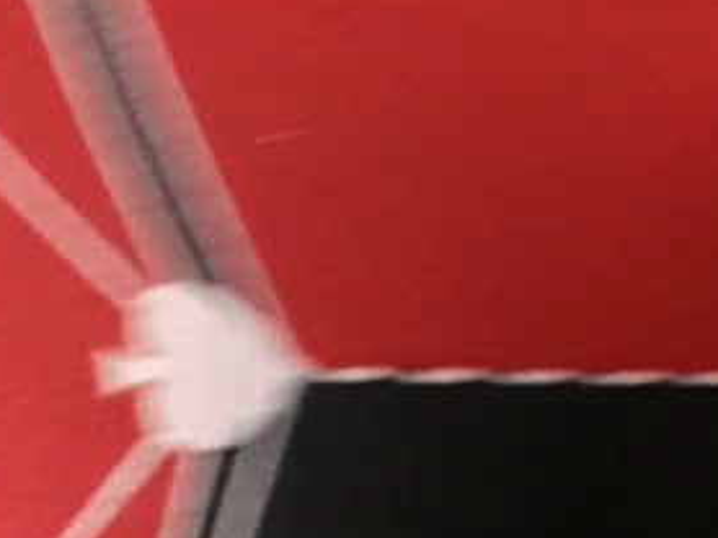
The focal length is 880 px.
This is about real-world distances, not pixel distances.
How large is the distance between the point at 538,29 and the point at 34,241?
1.82 inches

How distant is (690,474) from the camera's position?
0.232 ft

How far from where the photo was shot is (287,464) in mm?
77

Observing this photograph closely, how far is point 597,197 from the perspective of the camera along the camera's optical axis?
0.217 ft

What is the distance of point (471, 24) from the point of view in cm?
6.5

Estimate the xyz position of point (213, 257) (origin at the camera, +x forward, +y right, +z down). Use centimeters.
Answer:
(7.3, -1.2, -0.1)

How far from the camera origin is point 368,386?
0.074 m

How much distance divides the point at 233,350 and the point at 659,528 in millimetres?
41

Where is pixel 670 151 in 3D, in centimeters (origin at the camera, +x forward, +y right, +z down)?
(6.4, 2.4, -0.9)

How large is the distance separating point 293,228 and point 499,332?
19mm

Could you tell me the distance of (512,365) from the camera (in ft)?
0.233

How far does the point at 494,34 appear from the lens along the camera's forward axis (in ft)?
0.212

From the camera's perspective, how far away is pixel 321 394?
2.94 inches

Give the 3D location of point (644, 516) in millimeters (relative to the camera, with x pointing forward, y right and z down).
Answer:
(73, 25, 22)

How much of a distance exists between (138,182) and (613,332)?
0.041 m

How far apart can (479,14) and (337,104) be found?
13mm

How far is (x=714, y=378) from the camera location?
6.8 cm

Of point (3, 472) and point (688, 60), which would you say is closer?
point (688, 60)

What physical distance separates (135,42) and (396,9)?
0.071 feet
